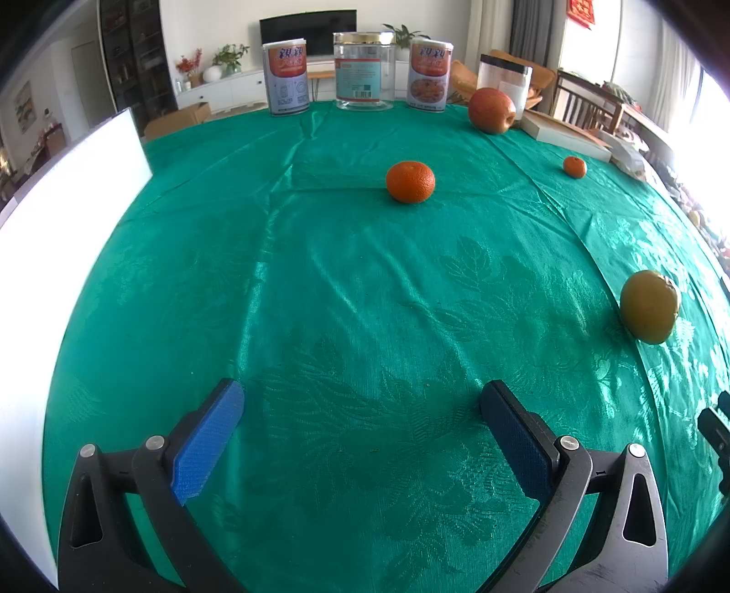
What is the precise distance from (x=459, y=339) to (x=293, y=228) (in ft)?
0.40

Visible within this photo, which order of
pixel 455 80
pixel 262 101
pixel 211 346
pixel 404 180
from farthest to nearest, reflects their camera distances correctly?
pixel 262 101, pixel 455 80, pixel 404 180, pixel 211 346

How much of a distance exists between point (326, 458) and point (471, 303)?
4.01 inches

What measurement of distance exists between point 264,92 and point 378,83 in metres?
2.38

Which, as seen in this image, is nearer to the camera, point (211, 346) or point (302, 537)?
point (302, 537)

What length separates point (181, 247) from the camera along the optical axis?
167 millimetres

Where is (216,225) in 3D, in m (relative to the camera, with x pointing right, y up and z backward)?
(-0.105, 0.055, -0.179)

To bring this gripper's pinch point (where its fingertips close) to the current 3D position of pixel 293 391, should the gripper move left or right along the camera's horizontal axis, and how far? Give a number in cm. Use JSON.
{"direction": "left", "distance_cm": 2.9}

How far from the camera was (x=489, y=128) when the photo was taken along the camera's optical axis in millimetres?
292

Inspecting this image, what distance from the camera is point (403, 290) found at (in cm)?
14.4

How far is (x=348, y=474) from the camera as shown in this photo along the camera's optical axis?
92 mm

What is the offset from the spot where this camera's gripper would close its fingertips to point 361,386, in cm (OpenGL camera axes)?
(0.0, -0.1, 1.6)

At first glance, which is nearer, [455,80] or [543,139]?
[543,139]

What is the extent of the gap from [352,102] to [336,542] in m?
0.45

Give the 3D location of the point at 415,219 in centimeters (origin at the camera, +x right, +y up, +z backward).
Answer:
(3.5, 5.5, -18.0)

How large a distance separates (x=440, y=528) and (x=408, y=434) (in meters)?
0.04

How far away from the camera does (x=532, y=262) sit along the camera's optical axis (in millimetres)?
159

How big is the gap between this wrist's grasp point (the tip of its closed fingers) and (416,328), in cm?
3.4

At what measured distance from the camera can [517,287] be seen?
0.15 metres

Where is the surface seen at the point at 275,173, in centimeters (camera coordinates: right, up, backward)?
(-7.6, 11.2, -22.0)

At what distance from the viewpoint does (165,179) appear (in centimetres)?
23.8

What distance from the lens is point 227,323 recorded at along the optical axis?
132 millimetres

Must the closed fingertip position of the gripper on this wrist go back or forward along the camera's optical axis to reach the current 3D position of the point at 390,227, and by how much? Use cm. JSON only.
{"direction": "forward", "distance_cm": 4.3}

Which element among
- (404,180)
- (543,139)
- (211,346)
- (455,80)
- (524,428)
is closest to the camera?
(524,428)

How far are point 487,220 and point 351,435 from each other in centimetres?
16.7

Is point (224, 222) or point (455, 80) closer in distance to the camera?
point (224, 222)

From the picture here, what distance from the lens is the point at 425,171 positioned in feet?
0.57
